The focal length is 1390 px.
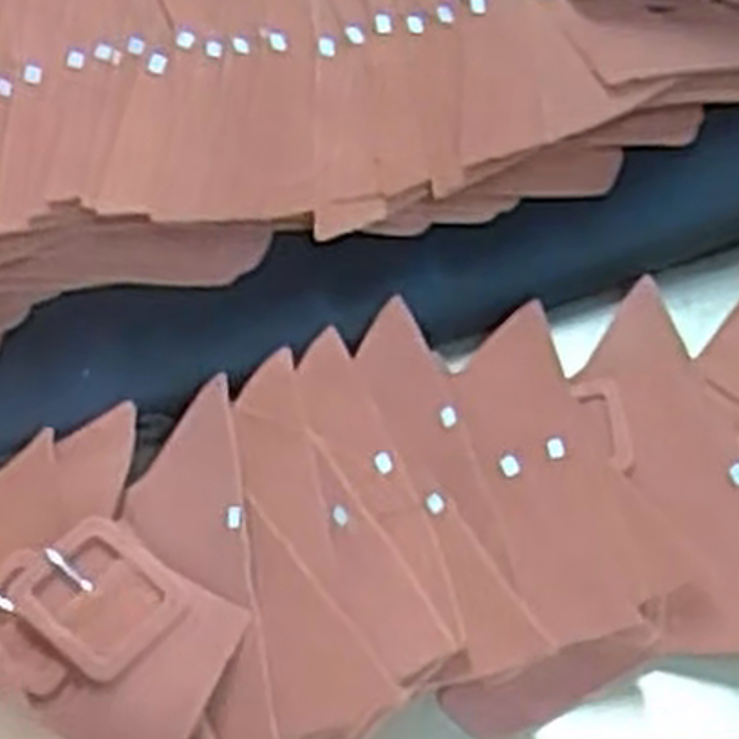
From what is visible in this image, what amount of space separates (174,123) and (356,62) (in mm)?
82

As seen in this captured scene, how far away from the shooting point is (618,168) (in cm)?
60.6

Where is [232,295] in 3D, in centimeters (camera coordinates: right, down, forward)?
(-5.7, -3.1, 59.9)

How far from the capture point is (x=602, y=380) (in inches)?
22.30

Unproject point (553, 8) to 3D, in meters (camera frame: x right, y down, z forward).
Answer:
(0.080, -0.154, 0.604)

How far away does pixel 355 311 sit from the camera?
0.575 m

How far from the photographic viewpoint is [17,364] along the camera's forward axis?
1.962 feet

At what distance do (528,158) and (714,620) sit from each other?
205mm

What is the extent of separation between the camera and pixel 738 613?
0.498m

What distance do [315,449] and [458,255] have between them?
0.120m

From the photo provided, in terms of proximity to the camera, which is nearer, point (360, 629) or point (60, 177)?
point (360, 629)

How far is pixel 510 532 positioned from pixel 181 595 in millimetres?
122

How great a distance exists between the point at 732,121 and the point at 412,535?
0.810ft

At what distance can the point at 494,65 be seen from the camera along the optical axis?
0.590m

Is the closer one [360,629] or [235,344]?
[360,629]

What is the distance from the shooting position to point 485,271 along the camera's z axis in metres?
0.593

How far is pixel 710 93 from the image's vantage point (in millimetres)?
598

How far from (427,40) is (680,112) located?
0.113 meters

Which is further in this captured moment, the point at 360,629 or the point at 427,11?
the point at 427,11

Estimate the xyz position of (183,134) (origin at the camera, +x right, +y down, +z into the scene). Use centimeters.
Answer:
(-7.3, -9.3, 57.5)

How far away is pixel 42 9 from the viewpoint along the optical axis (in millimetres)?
627
